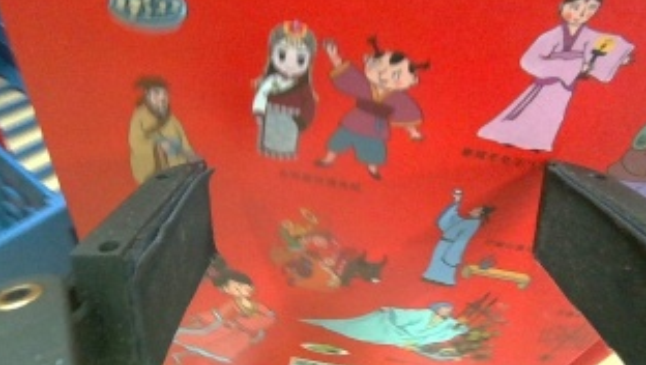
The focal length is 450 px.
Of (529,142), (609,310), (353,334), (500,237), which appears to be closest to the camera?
(609,310)

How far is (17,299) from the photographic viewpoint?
0.199 ft

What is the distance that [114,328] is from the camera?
66 mm

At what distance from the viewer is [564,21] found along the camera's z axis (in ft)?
0.271

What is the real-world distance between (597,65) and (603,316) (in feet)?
0.158

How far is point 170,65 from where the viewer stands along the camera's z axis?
0.274ft

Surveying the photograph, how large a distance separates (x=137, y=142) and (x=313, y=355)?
0.120m

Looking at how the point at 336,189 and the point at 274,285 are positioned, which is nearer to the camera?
the point at 336,189

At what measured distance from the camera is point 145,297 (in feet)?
0.223

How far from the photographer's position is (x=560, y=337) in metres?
0.153

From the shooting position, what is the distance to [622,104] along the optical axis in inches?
3.67

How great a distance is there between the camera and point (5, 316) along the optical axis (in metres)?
0.057

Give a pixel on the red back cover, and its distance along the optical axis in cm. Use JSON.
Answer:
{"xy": [388, 65], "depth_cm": 9.3}

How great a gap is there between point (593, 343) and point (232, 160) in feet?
0.448

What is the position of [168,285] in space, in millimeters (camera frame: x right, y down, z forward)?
(-26, 17, 77)

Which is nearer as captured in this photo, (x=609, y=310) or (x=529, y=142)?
(x=609, y=310)

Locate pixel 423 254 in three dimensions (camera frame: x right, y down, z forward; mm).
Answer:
(30, 21, 133)

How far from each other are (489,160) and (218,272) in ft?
0.293
